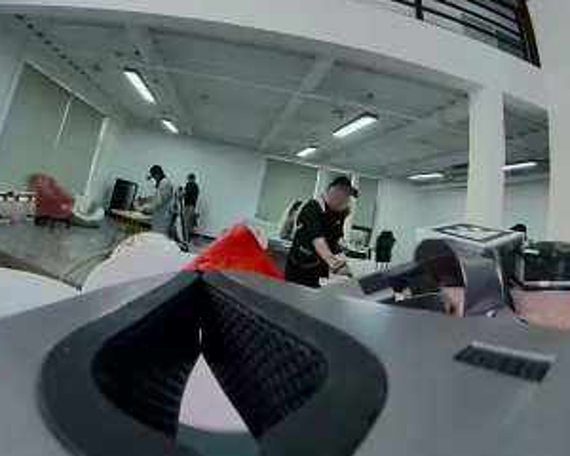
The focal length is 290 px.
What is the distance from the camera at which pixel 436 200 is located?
718.1 centimetres

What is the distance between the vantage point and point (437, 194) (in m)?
7.17

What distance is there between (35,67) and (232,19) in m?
3.21

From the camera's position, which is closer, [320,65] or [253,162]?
[320,65]

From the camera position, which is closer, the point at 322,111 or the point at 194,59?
the point at 194,59

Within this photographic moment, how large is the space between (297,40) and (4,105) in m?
3.62

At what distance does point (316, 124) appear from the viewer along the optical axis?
4837 millimetres

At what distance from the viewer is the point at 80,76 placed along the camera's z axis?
3666 mm

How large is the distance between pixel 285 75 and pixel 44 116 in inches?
149.51

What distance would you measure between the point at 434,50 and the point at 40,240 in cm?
492.9

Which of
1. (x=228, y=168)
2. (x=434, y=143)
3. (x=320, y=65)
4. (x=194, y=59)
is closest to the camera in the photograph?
(x=320, y=65)

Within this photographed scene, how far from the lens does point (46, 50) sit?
255.9cm

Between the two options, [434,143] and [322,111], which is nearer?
[322,111]

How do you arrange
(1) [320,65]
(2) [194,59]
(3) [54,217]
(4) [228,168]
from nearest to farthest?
1. (1) [320,65]
2. (2) [194,59]
3. (3) [54,217]
4. (4) [228,168]

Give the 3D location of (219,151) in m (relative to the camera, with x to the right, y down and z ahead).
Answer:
(-1.324, -1.567, 5.731)

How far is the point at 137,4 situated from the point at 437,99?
133.60 inches

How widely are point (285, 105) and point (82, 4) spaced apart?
3.10m

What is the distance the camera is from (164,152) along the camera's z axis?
5.51 metres

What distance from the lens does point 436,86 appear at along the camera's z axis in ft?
9.39

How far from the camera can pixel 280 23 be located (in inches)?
70.64

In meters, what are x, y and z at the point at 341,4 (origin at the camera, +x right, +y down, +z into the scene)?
(0.556, -1.679, 1.864)

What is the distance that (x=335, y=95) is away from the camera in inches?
138.18

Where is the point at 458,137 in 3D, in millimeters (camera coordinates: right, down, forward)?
(2838, -1240, 4400)
